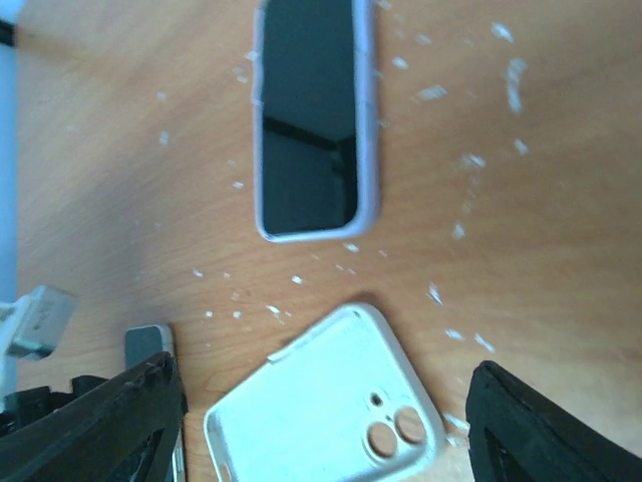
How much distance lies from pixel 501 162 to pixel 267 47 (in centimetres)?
15.0

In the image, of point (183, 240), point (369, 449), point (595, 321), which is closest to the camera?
point (595, 321)

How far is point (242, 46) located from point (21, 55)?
56.6cm

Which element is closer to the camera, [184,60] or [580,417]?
[580,417]

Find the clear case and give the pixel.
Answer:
[326,406]

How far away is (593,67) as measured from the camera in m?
0.14

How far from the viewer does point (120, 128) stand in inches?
14.65

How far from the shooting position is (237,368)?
0.818ft

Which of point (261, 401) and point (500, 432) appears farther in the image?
point (261, 401)

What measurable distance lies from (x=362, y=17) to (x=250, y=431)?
0.24 m

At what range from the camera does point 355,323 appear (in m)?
0.19

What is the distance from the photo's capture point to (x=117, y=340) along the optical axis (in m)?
0.35

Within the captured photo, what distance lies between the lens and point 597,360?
13.2 centimetres

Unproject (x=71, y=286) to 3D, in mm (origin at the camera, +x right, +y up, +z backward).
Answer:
(-275, -53, -430)

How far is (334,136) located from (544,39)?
94mm

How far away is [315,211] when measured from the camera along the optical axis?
19.9cm

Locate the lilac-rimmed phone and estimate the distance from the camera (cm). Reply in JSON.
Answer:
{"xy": [311, 115], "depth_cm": 20.4}

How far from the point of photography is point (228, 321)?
0.26m

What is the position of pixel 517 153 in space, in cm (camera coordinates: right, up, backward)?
(7.6, 3.3, -15.1)
